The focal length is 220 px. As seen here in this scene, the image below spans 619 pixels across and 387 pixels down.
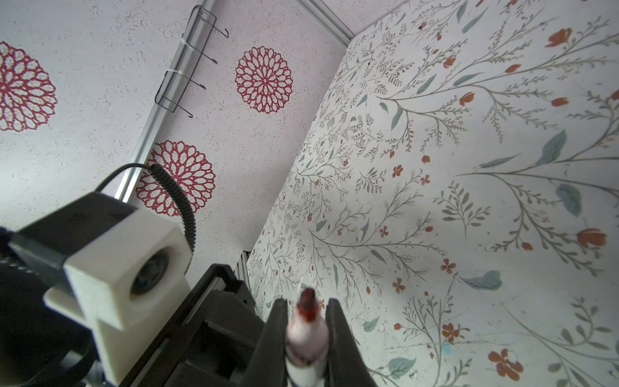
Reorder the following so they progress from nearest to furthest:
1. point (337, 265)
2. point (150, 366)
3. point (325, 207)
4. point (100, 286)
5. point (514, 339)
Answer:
1. point (100, 286)
2. point (150, 366)
3. point (514, 339)
4. point (337, 265)
5. point (325, 207)

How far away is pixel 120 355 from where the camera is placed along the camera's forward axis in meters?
0.10

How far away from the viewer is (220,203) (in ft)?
2.23

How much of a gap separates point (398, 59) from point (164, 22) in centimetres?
56.0

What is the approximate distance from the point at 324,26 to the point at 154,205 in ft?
2.32

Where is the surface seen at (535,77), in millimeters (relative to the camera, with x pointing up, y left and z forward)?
(94, -206, 195)

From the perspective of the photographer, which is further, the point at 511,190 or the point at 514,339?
the point at 511,190

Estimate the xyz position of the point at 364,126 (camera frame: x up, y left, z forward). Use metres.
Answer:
(0.107, -0.106, 0.401)

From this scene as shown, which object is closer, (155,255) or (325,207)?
(155,255)

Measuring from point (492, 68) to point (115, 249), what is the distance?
0.34 metres

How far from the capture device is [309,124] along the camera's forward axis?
0.72 metres

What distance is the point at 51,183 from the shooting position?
20.66 inches

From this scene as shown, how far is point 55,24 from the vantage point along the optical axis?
466 mm

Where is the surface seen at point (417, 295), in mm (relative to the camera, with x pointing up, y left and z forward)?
(-99, -108, 211)

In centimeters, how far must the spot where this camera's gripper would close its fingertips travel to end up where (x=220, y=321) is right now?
6.2

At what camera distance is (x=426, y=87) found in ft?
1.00

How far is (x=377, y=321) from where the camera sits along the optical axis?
0.24 meters

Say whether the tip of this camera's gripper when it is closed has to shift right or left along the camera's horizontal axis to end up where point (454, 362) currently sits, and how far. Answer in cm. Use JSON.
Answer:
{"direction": "right", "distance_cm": 11.6}

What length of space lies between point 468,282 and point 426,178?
11.0 centimetres

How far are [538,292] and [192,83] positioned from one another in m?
0.71

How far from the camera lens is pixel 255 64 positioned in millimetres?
623

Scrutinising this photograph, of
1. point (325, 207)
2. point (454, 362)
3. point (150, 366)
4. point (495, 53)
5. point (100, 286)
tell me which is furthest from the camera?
point (325, 207)

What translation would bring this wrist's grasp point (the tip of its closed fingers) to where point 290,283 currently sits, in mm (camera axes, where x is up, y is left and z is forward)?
(-121, 31, 318)

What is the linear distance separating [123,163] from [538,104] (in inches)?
30.71

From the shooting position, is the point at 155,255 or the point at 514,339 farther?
the point at 514,339

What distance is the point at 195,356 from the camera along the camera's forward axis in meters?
0.12

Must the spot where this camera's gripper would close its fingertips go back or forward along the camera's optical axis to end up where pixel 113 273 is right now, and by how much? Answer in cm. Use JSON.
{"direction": "back", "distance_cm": 2.2}
